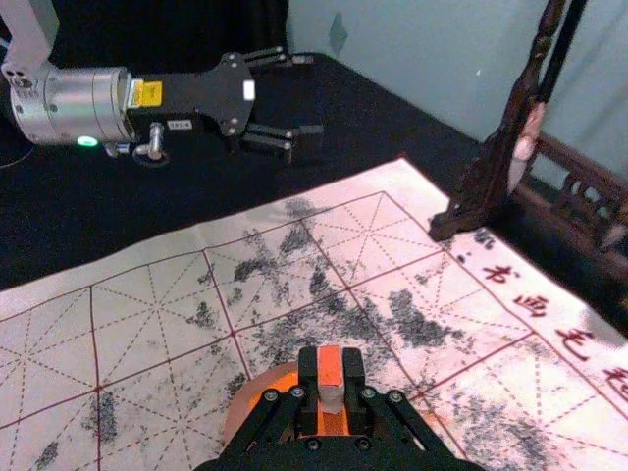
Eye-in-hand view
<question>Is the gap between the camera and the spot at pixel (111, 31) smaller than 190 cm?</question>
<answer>yes</answer>
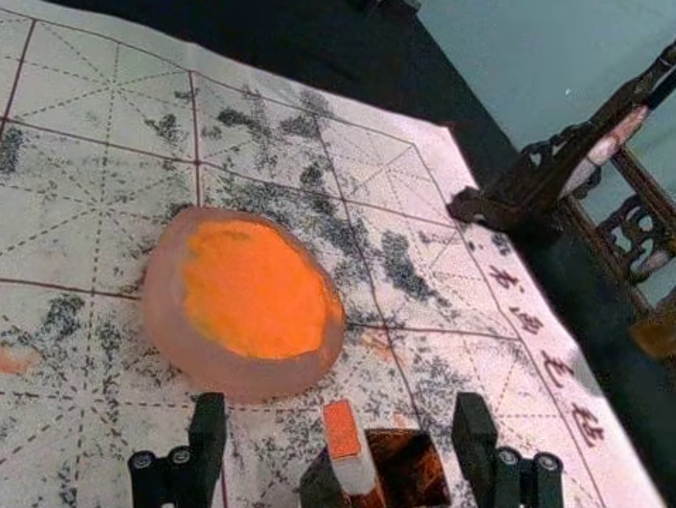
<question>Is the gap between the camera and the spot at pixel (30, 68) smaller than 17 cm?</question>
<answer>no</answer>
